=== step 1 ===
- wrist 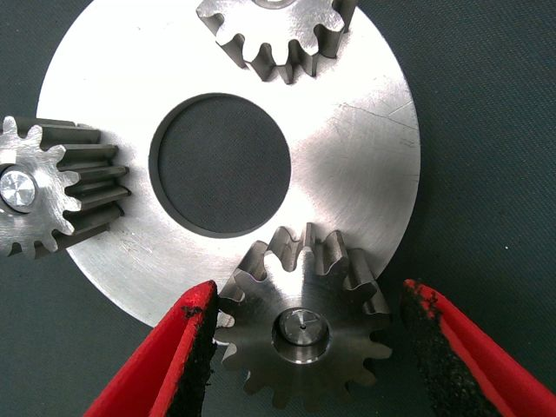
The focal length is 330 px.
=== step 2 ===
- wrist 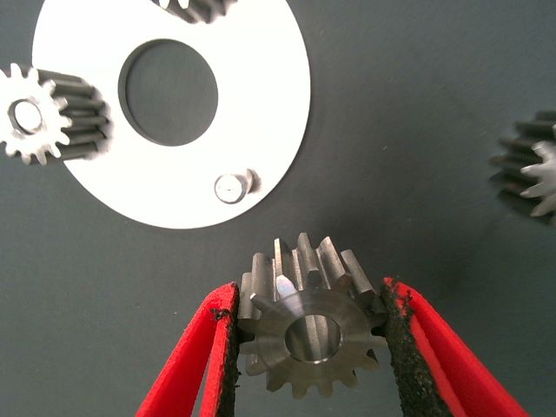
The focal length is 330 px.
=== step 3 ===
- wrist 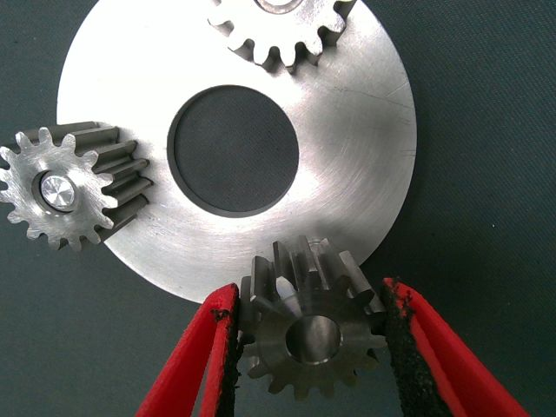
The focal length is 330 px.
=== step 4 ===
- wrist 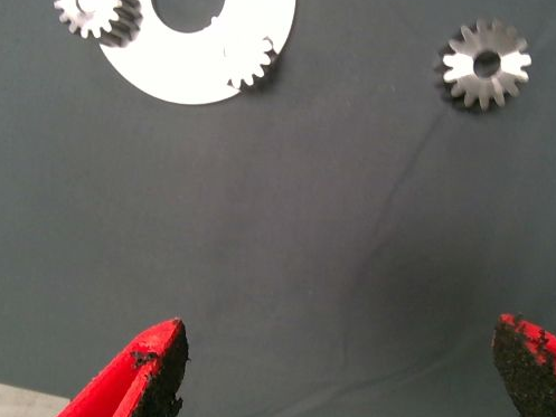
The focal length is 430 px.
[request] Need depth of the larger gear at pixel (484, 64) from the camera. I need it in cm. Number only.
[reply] 25.3
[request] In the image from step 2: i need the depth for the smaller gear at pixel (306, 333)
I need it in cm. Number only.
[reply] 9.1
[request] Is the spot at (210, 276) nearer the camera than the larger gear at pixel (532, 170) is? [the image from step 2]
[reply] No.
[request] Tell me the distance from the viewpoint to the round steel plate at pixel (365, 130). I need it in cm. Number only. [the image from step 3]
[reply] 12.3
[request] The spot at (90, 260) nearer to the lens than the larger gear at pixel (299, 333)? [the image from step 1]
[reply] No.
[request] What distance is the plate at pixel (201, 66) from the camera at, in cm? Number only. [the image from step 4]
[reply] 28.4
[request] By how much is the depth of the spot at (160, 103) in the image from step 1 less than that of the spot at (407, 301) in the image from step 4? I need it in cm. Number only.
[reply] 18.0
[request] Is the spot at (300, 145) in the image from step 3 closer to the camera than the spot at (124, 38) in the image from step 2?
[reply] Yes.
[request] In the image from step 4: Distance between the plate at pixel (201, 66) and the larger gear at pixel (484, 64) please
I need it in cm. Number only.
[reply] 17.8
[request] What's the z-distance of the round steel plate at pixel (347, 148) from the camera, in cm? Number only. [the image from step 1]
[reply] 11.3
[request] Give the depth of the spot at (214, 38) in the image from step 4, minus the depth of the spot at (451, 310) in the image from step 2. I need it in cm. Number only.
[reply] 9.6
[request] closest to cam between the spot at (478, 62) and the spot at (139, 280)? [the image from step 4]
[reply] spot at (478, 62)
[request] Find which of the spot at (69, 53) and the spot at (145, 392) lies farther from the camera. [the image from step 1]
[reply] spot at (69, 53)
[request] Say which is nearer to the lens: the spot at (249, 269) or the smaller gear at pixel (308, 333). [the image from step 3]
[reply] smaller gear at pixel (308, 333)
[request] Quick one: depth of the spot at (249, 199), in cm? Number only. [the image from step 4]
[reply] 29.9
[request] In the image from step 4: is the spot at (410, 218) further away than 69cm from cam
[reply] No.
